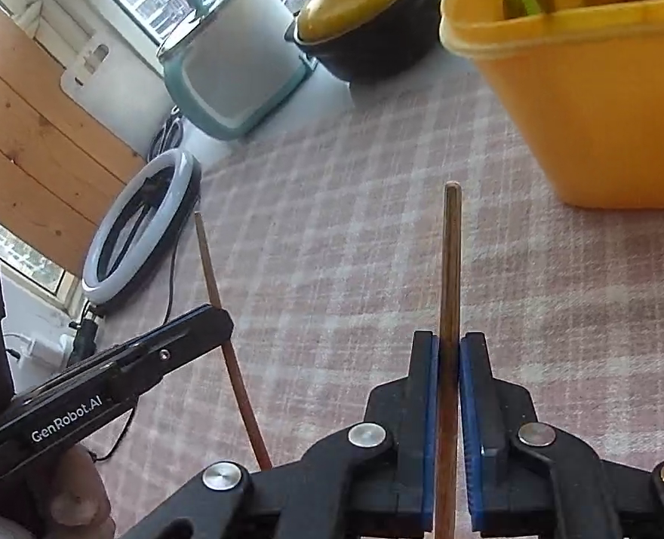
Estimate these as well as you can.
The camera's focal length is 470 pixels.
[request] Tell me the distance from the viewpoint to the spot at pixel <536, 434>. (in m) Answer in JSON.
[reply] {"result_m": 0.08}
[request] Depth estimate for the spot at pixel <129, 187>, please. (in m) Answer in JSON.
[reply] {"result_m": 0.69}
[request] The spot at pixel <180, 204> or the spot at pixel <251, 401>, farther from camera? Answer in JSON.
[reply] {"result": "spot at pixel <180, 204>"}
